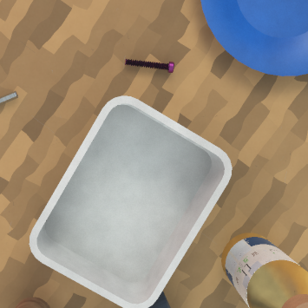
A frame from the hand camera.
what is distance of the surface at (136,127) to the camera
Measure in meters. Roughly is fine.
0.41 meters.
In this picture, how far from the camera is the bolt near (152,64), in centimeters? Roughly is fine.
41 centimeters.
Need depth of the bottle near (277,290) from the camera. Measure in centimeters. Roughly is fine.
33 centimeters.
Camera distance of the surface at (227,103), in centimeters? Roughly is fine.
42 centimeters.
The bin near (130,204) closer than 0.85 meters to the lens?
Yes.
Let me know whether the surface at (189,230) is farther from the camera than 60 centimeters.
No.
